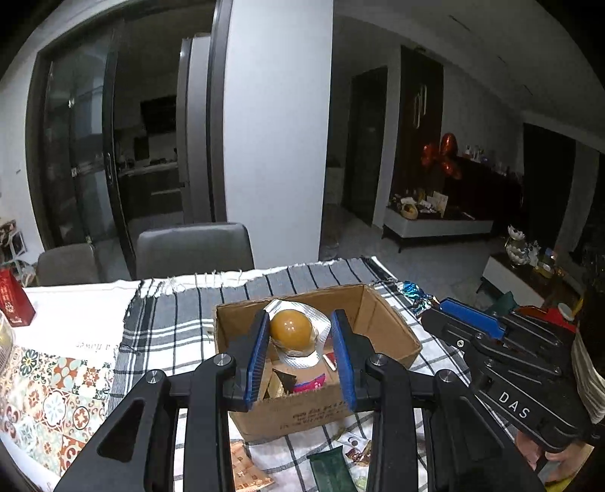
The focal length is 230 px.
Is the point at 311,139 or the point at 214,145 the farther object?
the point at 311,139

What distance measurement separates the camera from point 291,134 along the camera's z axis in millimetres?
1177

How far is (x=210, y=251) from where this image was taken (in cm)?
64.8

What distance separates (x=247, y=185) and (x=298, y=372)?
113.0 cm

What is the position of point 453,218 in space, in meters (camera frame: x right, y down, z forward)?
(1.865, -0.471, 2.350)

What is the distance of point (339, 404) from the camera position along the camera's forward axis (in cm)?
23.9

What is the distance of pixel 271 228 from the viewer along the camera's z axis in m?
1.442

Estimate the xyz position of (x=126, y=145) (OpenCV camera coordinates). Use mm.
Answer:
(-2661, -1715, 2516)

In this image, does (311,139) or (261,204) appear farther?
(261,204)

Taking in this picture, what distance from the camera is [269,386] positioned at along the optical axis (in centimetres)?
32.7

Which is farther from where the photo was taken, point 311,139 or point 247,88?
point 311,139

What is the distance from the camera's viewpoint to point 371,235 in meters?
2.661

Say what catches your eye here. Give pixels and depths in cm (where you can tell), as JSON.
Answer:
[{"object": "clear silver-backed pack", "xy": [292, 329]}, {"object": "checked cloth", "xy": [178, 321], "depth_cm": 45.5}, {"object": "dark green packet", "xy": [329, 469]}, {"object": "open cardboard box", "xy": [390, 321], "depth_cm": 30.6}, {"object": "desk", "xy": [76, 321]}, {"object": "tile-patterned mat", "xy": [49, 397]}]

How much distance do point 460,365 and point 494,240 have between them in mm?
3943

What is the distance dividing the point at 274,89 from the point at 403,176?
1826 millimetres

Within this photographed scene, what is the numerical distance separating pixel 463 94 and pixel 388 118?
1.266 meters

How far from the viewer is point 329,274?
643mm

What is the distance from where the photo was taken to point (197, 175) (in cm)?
129.3
